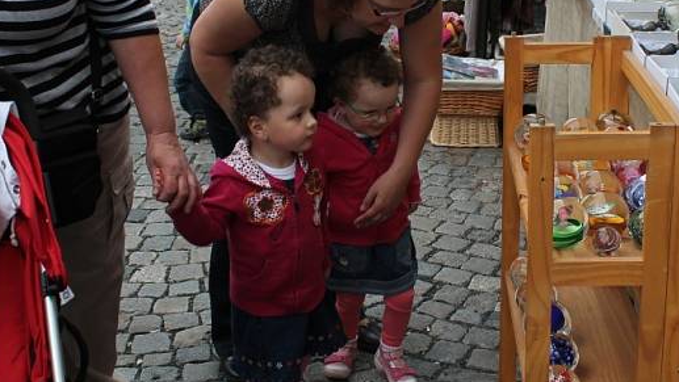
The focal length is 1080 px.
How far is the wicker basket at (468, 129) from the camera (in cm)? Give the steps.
Edge pixels: (431, 131), (499, 132)
Physical span ~ 36.2 cm
Apparent span = sqrt((499 - 431)**2 + (132 - 131)**2) = 68 px
Distance from the camera = focal length * physical span / apparent span = 1080 * 36.2 / 68 = 574.9 cm
